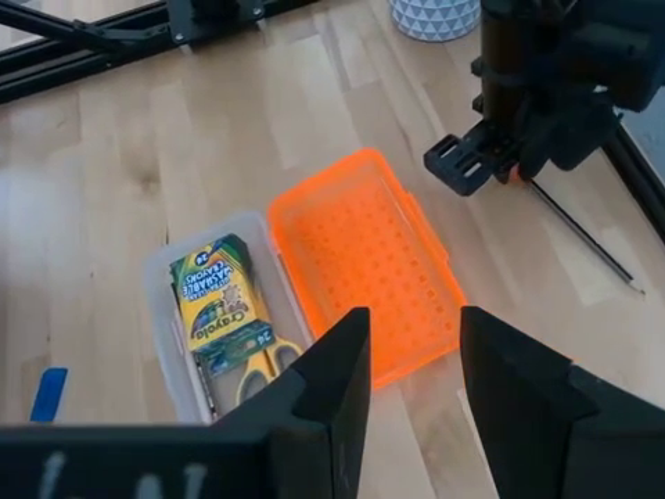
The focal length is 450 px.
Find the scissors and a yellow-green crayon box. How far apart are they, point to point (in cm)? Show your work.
Scissors: pixel (270, 361), depth ≈ 41.8 cm
Yellow-green crayon box: pixel (225, 316), depth ≈ 40.8 cm
Gap in the image plane ≈ 5.8 cm
Depth gap = 41.8 − 40.8 = 1.0 cm
Total distance = √(gap in the image plane² + depth gap²) = √(5.8² + 1.0²) = 5.9 cm
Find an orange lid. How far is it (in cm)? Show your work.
Location: (356, 241)
Edge pixels: (316, 174), (418, 367)
Size in pixels = √((418 − 316)² + (367 − 174)²) = 218 px
True size ≈ 21.8 cm
Depth = focal length × true size / size in pixels = 450 × 21.8 / 218 = 45.0 cm
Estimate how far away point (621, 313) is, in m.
0.411
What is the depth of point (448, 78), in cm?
53.5
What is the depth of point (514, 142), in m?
0.387
